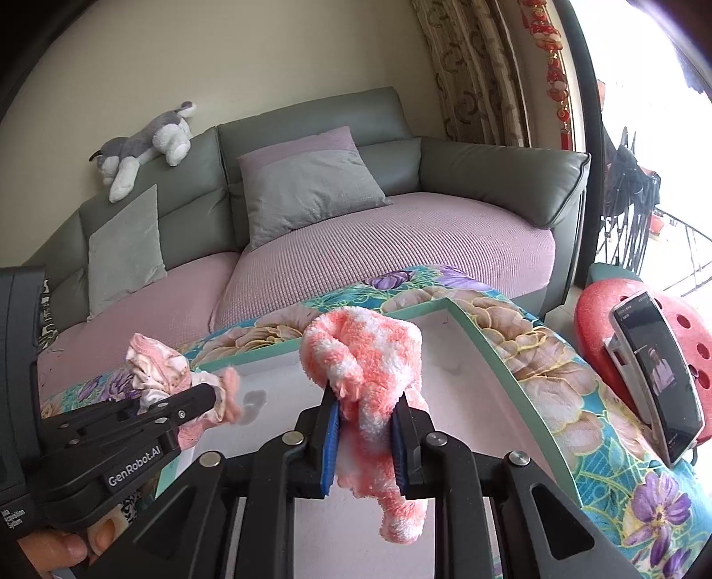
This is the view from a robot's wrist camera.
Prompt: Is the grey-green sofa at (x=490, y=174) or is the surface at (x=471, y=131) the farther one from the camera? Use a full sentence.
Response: When the grey-green sofa at (x=490, y=174) and the surface at (x=471, y=131) are compared by camera distance, the farther is the surface at (x=471, y=131).

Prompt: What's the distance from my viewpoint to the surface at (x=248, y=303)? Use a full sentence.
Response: From the look of it, the surface at (x=248, y=303) is 47 cm from the camera.

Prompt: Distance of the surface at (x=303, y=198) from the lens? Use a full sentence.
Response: The surface at (x=303, y=198) appears at a camera distance of 69 cm.

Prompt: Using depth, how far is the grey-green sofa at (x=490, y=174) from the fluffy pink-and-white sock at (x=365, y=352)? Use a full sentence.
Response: Measured point to point, the grey-green sofa at (x=490, y=174) and the fluffy pink-and-white sock at (x=365, y=352) are 79 cm apart.

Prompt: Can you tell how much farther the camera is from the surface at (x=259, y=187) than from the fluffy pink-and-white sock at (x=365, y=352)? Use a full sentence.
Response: Along the optical axis, the surface at (x=259, y=187) is offset behind the fluffy pink-and-white sock at (x=365, y=352) by 58 cm.

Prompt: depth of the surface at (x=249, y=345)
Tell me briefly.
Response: The depth at the surface at (x=249, y=345) is 33 cm.

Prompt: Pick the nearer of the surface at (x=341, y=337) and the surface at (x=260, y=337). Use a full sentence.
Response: Looking at the surface at (x=341, y=337) and the surface at (x=260, y=337), the camera sits closer to the surface at (x=341, y=337).

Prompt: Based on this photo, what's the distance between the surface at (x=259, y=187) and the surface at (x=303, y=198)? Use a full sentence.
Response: The 3D distance between the surface at (x=259, y=187) and the surface at (x=303, y=198) comes to 15 cm.

